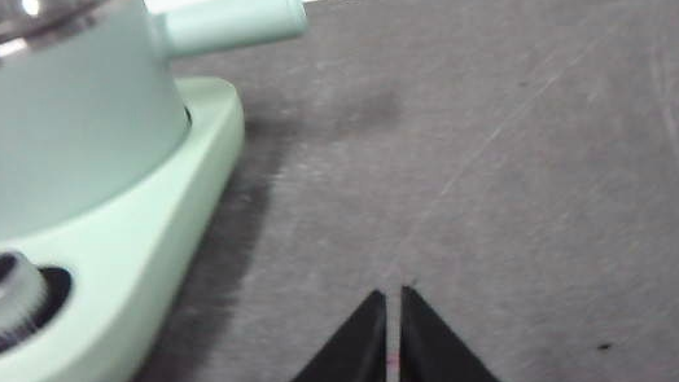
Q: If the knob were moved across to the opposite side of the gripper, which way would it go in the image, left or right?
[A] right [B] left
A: [A] right
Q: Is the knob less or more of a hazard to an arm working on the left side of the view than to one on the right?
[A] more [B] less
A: [A] more
